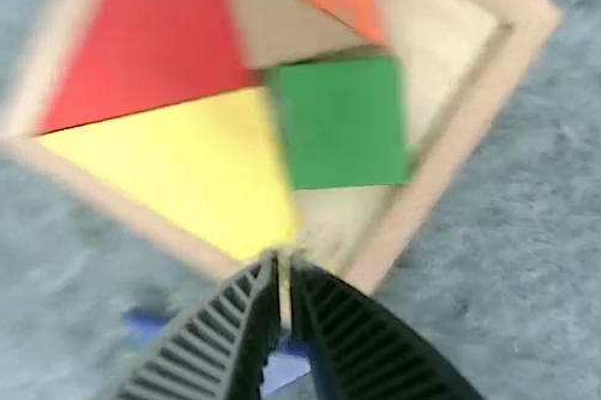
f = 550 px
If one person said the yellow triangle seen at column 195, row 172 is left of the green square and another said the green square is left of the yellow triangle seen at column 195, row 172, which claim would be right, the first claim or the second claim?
the first claim
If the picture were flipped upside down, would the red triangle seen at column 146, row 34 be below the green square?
yes
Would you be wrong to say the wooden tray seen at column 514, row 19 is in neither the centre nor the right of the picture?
yes
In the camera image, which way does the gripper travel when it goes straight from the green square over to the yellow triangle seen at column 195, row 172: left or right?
left
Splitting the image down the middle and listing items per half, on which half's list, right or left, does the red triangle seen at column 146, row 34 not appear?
right
